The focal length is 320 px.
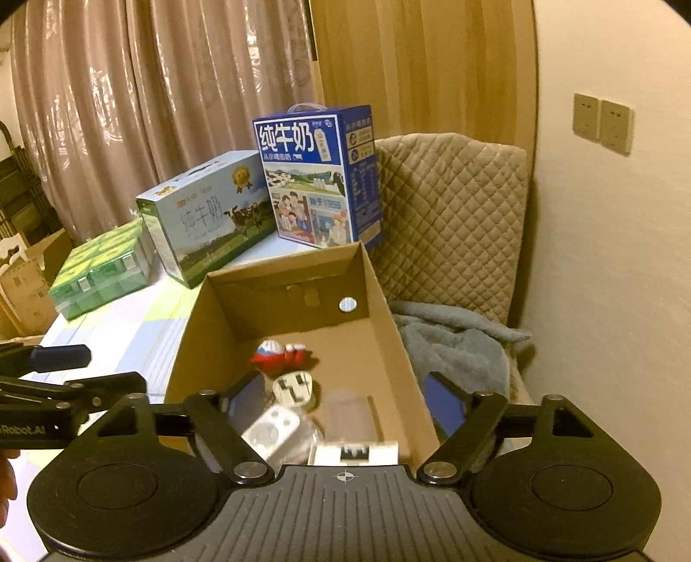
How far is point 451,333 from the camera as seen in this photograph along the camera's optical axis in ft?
2.372

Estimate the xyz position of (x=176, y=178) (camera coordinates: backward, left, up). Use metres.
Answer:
(-0.579, 0.351, 0.253)

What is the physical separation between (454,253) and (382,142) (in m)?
0.304

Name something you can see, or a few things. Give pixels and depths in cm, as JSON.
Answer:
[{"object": "open cardboard box", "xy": [380, 298], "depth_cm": 33.2}, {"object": "quilted chair", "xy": [449, 220], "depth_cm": 68.2}, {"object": "black label", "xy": [354, 453], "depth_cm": 28.8}, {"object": "grey blanket", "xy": [457, 346], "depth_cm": 72.0}, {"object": "blue milk carton case", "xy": [317, 182], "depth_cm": 55.7}, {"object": "pale green milk case", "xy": [207, 215], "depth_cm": 59.3}]

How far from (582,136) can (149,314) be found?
3.112ft

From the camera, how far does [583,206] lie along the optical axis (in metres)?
0.517

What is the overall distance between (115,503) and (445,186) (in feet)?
2.335

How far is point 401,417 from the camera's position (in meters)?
0.332

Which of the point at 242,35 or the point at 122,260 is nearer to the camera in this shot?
the point at 122,260

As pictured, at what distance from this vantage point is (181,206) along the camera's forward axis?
0.537 meters

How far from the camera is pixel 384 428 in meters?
0.343

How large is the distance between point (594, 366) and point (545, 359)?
0.216 m

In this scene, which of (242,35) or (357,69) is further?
(242,35)

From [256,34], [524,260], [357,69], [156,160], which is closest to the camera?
[357,69]

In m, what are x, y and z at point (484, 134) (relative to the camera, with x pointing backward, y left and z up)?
(-0.618, -0.318, 0.376)

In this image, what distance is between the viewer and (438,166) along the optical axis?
2.029 ft

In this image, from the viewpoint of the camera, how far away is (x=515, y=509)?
1.66 inches

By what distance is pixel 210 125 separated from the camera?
1.309 meters
